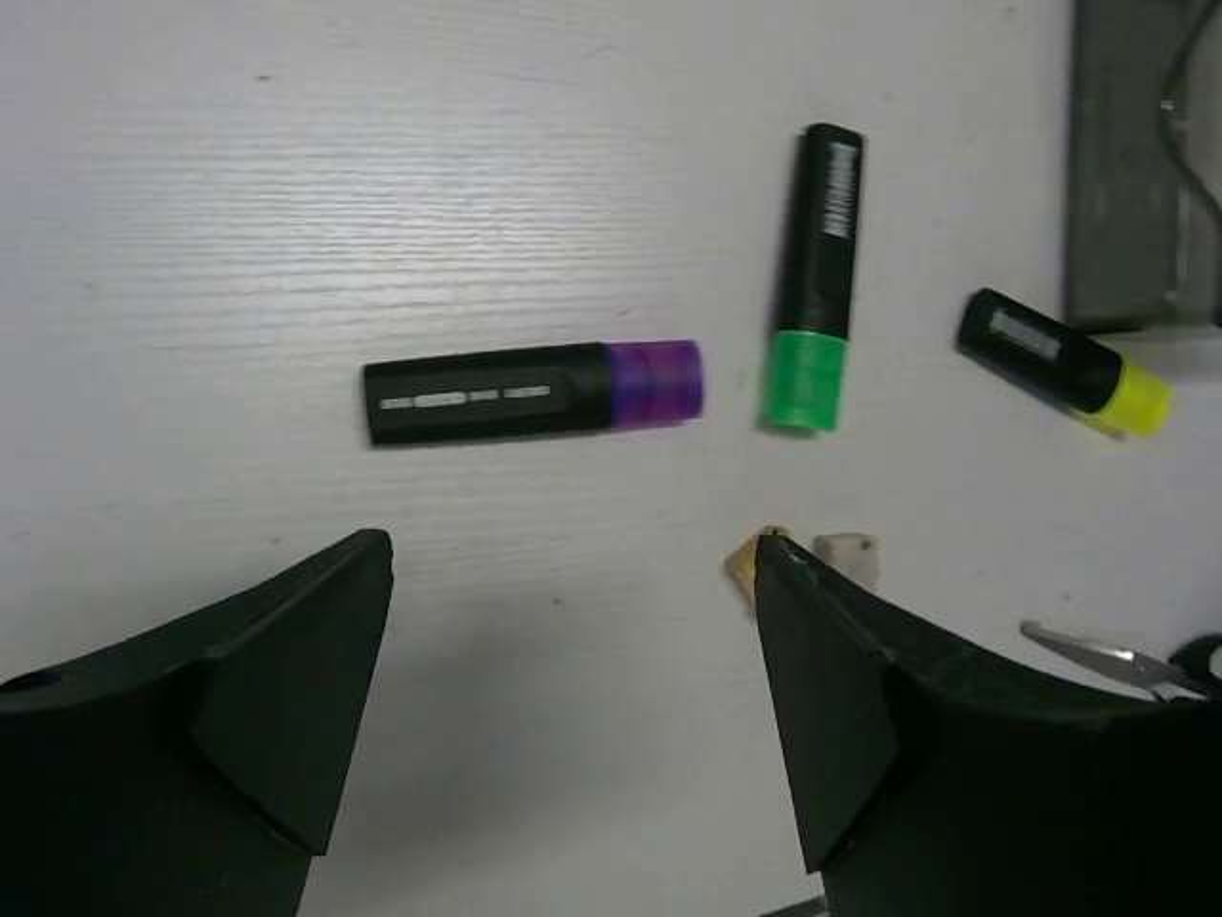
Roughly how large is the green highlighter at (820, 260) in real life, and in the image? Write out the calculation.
Real size ≈ 10.4 cm
Edges: (799, 430), (837, 127)
Size in pixels = √((837 - 799)² + (430 - 127)²) = 305 px
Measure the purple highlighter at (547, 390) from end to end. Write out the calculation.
Real size ≈ 10.3 cm
Edges: (367, 405), (702, 378)
Size in pixels = √((702 - 367)² + (405 - 378)²) = 336 px
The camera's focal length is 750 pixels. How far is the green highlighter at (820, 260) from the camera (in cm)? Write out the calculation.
Distance from the camera = focal length · real size / size in pixels = 750 · 10.4 / 305 = 25.6 cm
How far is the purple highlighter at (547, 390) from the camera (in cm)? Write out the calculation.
Distance from the camera = focal length · real size / size in pixels = 750 · 10.3 / 336 = 23.0 cm
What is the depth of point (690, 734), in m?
0.27
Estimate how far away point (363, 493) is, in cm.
22.3
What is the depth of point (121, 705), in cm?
6.8
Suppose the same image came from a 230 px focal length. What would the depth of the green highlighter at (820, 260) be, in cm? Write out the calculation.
Distance from the camera = focal length · real size / size in pixels = 230 · 10.4 / 305 = 7.8 cm
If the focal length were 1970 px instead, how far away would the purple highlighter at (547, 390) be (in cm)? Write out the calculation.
Distance from the camera = focal length · real size / size in pixels = 1970 · 10.3 / 336 = 60.4 cm
